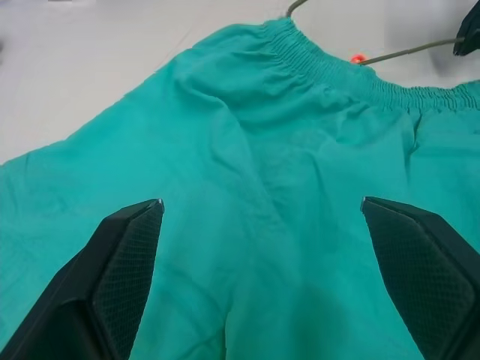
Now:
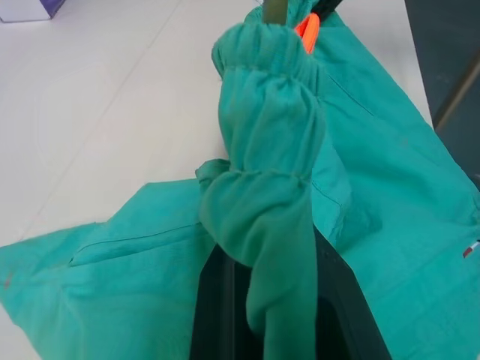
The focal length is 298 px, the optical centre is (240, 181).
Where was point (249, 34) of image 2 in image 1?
moved
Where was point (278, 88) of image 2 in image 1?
moved
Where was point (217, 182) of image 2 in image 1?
moved
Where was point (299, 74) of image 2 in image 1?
moved
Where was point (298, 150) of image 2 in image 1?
moved
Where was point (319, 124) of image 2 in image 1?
moved
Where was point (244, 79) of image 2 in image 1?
moved
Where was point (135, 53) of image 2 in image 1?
[170, 48]
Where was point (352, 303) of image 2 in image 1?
on the gripper
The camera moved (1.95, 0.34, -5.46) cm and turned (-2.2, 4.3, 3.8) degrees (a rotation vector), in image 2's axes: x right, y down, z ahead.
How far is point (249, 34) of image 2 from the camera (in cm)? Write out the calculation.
Match in image 1: it moved, so can't triangulate
Depth ≈ 6.6 cm
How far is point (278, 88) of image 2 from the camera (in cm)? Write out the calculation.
Match in image 1: it moved, so can't triangulate
Depth ≈ 6.4 cm
